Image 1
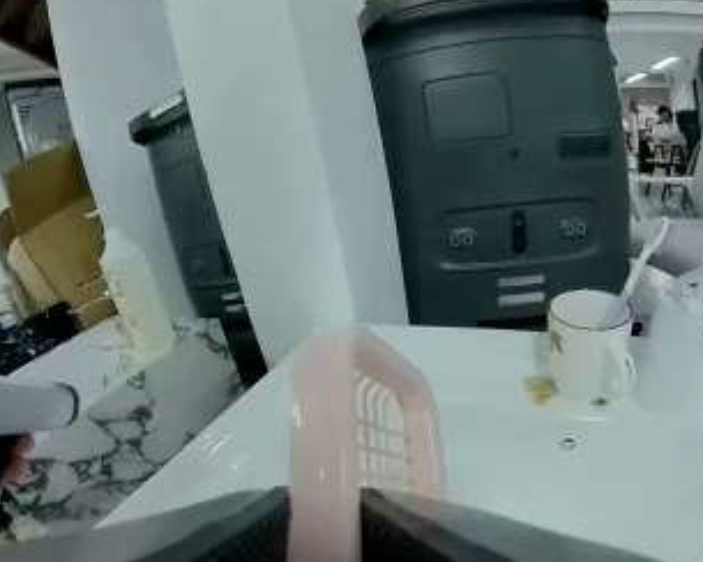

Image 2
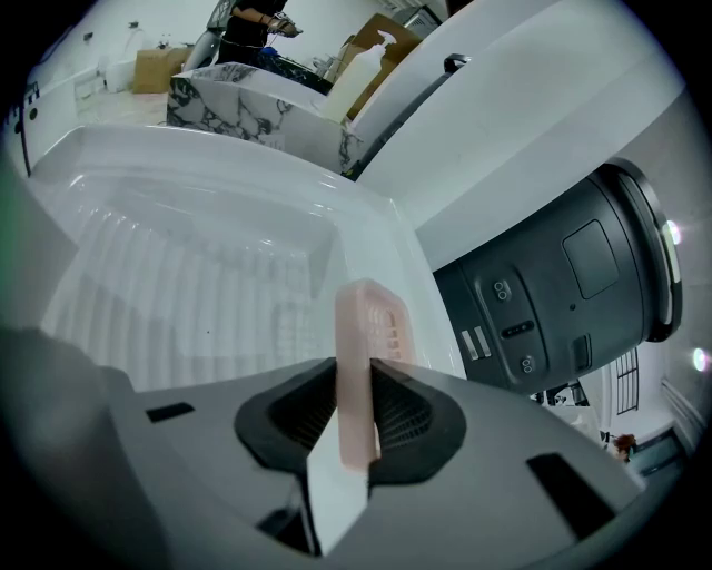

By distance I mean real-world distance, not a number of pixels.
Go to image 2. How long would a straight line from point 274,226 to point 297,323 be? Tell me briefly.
Around 10.4 cm.

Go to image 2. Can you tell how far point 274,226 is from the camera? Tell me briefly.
About 16.2 cm.

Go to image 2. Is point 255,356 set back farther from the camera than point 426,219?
Nope

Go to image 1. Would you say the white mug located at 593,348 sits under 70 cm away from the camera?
Yep

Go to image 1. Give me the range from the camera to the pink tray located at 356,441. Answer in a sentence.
The depth is 10.0 cm.

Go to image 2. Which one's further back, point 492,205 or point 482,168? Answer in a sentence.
Point 492,205 is deeper.

